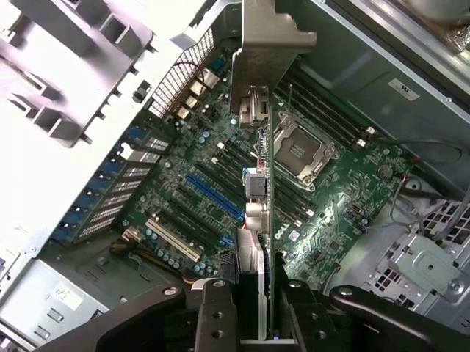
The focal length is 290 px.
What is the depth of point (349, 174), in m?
0.397
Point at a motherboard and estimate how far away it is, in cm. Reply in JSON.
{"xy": [335, 177], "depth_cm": 39.7}
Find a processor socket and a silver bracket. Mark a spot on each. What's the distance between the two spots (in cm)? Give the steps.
Processor socket: at (302, 154), depth ≈ 39.3 cm
Silver bracket: at (273, 42), depth ≈ 9.4 cm
Offset in the image plane ≈ 8.1 cm
Depth offset = 39.3 − 9.4 = 29.9 cm
Distance = √(offset in the image plane² + depth offset²) = √(8.1² + 29.9²) = 31.0 cm
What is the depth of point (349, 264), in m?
0.404
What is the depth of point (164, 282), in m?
0.364
